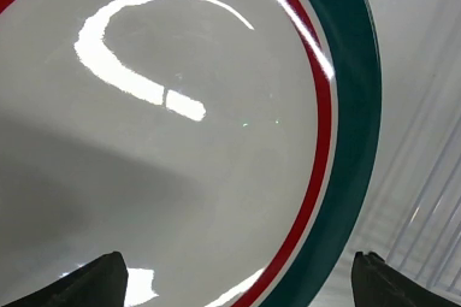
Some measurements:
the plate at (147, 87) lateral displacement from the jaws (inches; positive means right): -1.2
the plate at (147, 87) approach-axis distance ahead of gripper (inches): 1.9
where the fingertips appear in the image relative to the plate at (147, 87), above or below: below
